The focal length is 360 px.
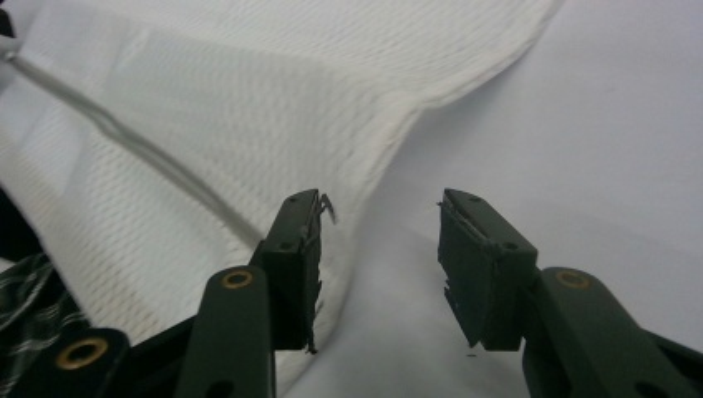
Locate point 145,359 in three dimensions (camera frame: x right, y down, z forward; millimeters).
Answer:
(-36, 28, 62)

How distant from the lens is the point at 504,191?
5.38 inches

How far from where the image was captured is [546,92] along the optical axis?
0.476 ft

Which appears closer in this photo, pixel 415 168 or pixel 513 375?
pixel 513 375

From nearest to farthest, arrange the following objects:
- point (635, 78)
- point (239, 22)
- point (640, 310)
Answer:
point (640, 310)
point (635, 78)
point (239, 22)

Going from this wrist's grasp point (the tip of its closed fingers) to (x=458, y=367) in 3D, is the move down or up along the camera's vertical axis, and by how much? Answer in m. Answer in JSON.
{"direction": "down", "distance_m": 0.050}

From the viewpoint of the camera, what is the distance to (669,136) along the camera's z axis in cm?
12.5

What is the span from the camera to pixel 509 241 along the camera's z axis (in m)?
0.07

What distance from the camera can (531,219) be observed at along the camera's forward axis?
0.13 meters

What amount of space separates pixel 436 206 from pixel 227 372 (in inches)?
4.27

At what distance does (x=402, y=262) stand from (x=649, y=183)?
0.09 m

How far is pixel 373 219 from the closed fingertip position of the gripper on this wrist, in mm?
36

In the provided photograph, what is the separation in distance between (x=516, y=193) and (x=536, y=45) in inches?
2.70

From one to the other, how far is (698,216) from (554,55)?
0.258ft

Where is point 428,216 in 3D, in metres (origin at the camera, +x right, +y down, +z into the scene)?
(0.031, 0.007, 0.143)

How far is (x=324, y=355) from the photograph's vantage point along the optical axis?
0.449ft

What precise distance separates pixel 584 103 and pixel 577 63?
0.02m

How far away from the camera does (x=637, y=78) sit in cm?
13.5

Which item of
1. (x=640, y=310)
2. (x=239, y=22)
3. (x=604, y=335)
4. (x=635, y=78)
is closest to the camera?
(x=604, y=335)

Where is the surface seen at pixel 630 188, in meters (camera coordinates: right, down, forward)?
(0.097, -0.004, 0.123)

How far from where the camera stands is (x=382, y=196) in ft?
0.50

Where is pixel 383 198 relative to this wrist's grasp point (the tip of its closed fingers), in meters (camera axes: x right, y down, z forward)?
(0.005, -0.007, 0.040)

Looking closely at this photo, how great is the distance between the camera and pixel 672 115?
12.7 centimetres

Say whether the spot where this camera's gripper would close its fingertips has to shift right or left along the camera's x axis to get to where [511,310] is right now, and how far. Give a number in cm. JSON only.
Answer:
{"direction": "right", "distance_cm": 2.3}

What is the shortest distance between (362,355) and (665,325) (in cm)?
9.6

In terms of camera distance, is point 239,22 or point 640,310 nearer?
point 640,310

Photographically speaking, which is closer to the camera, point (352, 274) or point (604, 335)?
point (604, 335)
